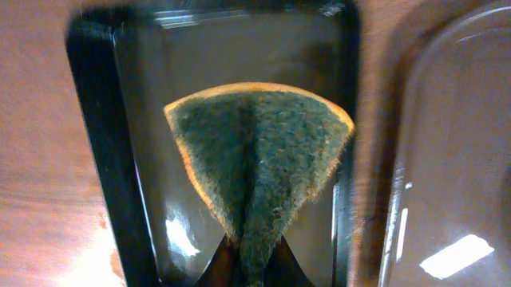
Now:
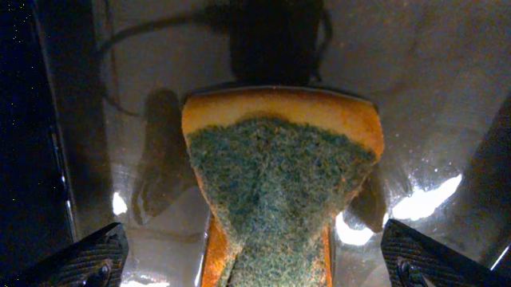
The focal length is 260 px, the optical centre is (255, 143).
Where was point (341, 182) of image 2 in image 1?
moved
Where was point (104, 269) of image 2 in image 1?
on the gripper
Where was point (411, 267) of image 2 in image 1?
on the gripper
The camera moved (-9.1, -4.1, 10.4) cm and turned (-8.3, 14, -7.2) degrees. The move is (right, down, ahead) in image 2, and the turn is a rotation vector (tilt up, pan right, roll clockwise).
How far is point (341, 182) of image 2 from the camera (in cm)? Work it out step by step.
Same point in image 1: it moved, so can't triangulate
Depth ≈ 7.6 cm
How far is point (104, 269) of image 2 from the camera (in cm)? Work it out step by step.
Same point in image 1: it moves with the camera, so can't triangulate
Depth ≈ 8.3 cm
